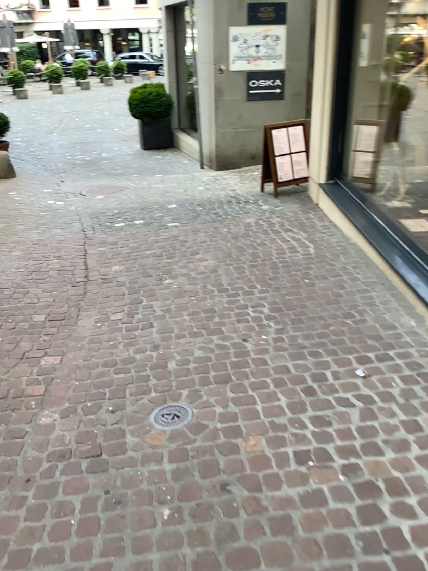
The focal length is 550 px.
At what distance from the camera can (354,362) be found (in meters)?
2.88

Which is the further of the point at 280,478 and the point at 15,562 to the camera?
the point at 280,478

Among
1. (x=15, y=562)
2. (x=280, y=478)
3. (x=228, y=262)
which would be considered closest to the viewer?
(x=15, y=562)

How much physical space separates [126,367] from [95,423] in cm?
51

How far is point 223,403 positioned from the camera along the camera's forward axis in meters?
2.62

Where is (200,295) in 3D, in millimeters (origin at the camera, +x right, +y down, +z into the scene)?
(-95, 70, 3855)

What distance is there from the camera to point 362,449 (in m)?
2.24

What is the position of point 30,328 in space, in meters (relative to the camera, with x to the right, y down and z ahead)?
(-1.17, 0.28, 3.48)

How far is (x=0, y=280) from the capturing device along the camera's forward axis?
4.33 meters

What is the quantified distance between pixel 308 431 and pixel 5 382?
1.59 m

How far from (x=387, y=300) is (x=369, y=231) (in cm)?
97

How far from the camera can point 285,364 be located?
9.55 feet

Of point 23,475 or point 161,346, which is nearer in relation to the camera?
point 23,475

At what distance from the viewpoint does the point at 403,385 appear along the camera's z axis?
2650 millimetres

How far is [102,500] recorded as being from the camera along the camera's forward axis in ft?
6.77

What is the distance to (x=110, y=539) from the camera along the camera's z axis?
6.19 ft

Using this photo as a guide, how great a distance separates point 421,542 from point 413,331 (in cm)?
154

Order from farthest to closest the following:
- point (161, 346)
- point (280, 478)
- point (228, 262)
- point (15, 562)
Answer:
point (228, 262)
point (161, 346)
point (280, 478)
point (15, 562)

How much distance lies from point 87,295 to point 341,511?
2.55 m

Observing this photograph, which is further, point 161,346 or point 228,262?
point 228,262

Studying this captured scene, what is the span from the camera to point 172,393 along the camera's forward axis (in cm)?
274

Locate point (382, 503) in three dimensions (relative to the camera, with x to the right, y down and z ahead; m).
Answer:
(0.61, 0.78, 1.97)

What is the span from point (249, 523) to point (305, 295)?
6.66 feet
